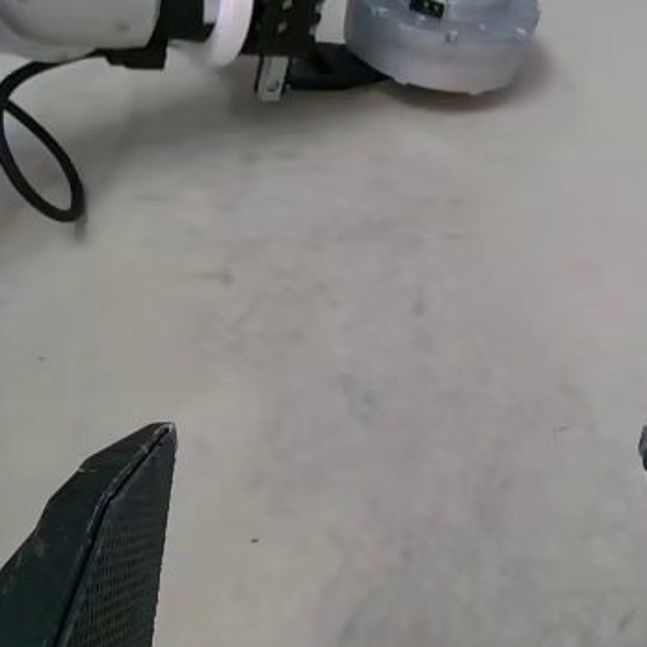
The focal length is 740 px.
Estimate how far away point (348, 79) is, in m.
0.342
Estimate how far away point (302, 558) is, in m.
0.200
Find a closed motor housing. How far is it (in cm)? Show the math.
Position in the image: (443, 25)
Endpoints: (346, 6), (532, 36)
Apparent span = sqrt((532 - 346)^2 + (36 - 6)^2) = 188 px
True span: about 8.4 cm
Distance from the camera = focal length * true span / apparent span = 740 * 8.4 / 188 = 33.1 cm
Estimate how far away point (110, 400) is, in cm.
23.5
